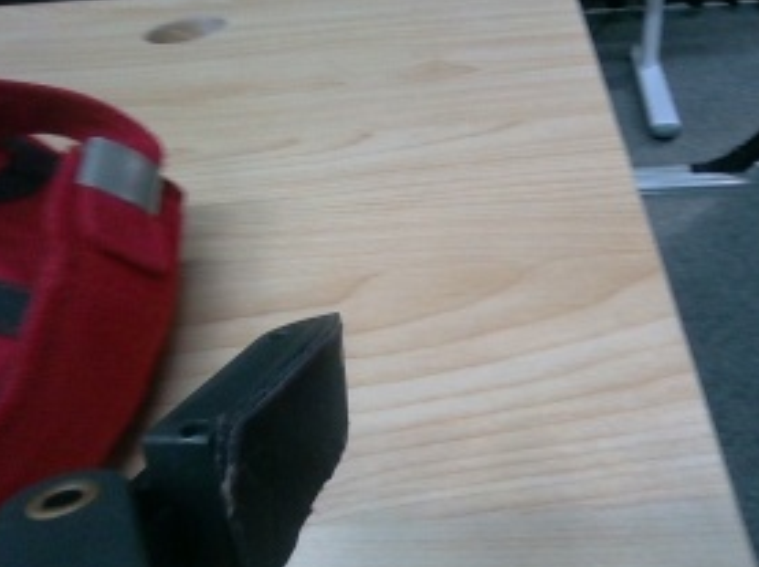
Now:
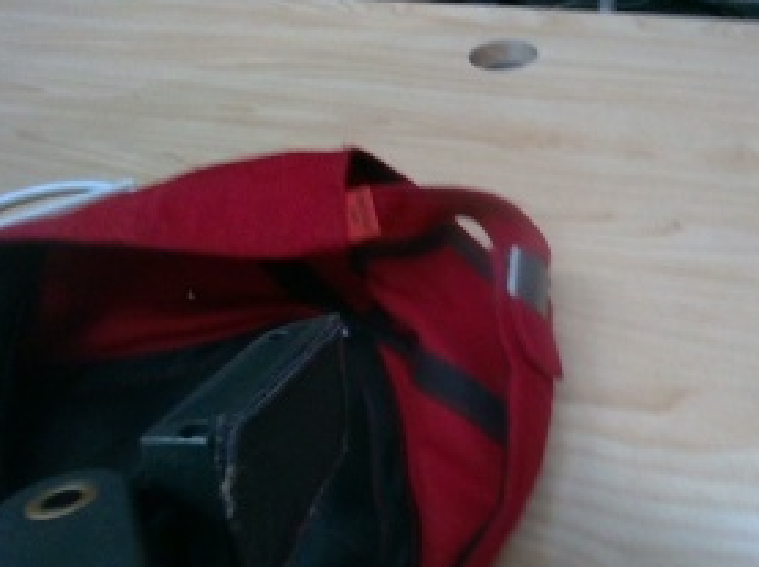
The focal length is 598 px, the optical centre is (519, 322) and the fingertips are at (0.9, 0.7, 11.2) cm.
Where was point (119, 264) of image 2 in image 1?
out of view
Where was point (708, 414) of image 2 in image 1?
[392, 293]
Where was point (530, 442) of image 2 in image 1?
[103, 344]
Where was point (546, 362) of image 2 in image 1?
[144, 256]
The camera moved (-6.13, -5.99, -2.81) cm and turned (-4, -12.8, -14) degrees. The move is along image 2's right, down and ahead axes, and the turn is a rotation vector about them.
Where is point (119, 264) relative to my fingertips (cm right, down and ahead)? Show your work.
In image 1: out of view, so can't triangulate
Depth by eye ≈ 21.8 cm
Right of the camera ≈ -14.8 cm
Down from the camera ≈ -2.1 cm
From the fingertips = (right, down, depth) - fingertips = (-14.8, -2.1, 21.8) - (0.9, 0.7, 11.2) = (-15.7, -2.8, 10.6) cm
Would the fingertips close on that exact spot? no
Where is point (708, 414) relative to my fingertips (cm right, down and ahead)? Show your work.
In image 1: (392, 293)
Lens distortion: small
With the camera's turn undone = (392, 293) rotated by (4, 12.8, 14) degrees = (541, 239)
Parallax in y = 239 - 414 = -175 px
Pixels from centre = 239 - 322 = -83 px
Depth = (focal length × move down - pixels from centre × move ahead) / parallax = (598 × (-5.99) - (-83) × (-2.81)) / (-175) = (-3582.02 - 233.23) / (-175) = -3815.25 / (-175) = 21.8 cm
Right of the camera = (x - centre x) × depth / focal length = (708 - 519) × 21.8 / 598 = 6.9 cm
Down from the camera = (y - centre y) × depth / focal length = (414 - 322) × 21.8 / 598 = 3.4 cm
From the fingertips = (right, down, depth) - fingertips = (6.9, 3.4, 21.8) - (0.9, 0.7, 11.2) = (6.0, 2.7, 10.6) cm
Would the fingertips close on that exact spot? no
